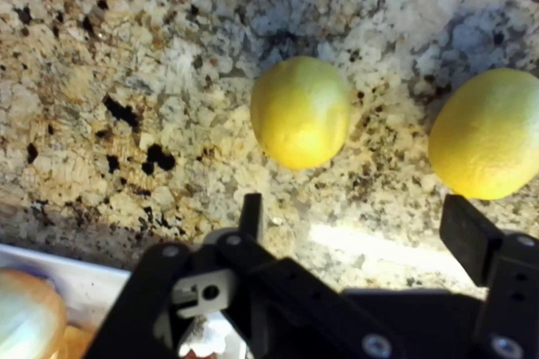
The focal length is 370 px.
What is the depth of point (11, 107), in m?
0.272
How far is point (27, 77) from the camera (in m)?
0.261
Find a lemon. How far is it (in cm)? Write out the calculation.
Location: (495, 132)
Edges: (454, 93), (535, 174)
Size in pixels = sqrt((535 - 454)**2 + (174 - 93)**2) = 115 px
Actual size ~ 5.6 cm
Distance = focal length * actual size / size in pixels = 370 * 5.6 / 115 = 18.0 cm
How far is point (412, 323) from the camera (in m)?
0.086
